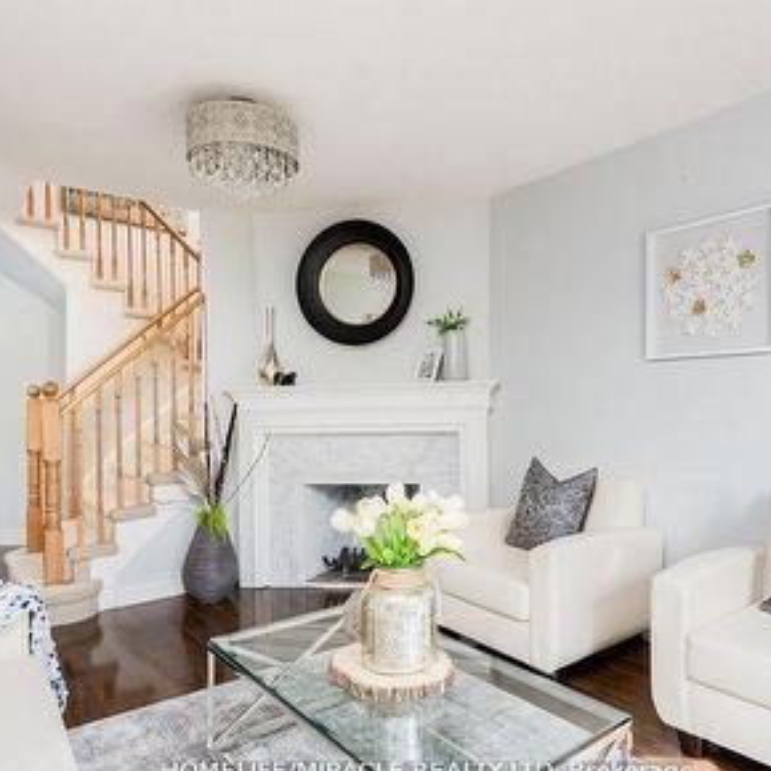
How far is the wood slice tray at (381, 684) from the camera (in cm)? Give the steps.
Edge pixels: (328, 669), (451, 679)
True size: about 31.1 cm
Apparent size = sqrt((451 - 328)^2 + (679 - 669)^2) = 123 px
Focal length: about 650 px
Distance = focal length * true size / apparent size = 650 * 31.1 / 123 = 164.3 cm
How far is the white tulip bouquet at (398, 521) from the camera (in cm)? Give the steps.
Edge pixels: (336, 530), (461, 499)
True size: about 32.6 cm
Apparent size = sqrt((461 - 336)^2 + (530 - 499)^2) = 129 px
Distance = focal length * true size / apparent size = 650 * 32.6 / 129 = 164.3 cm
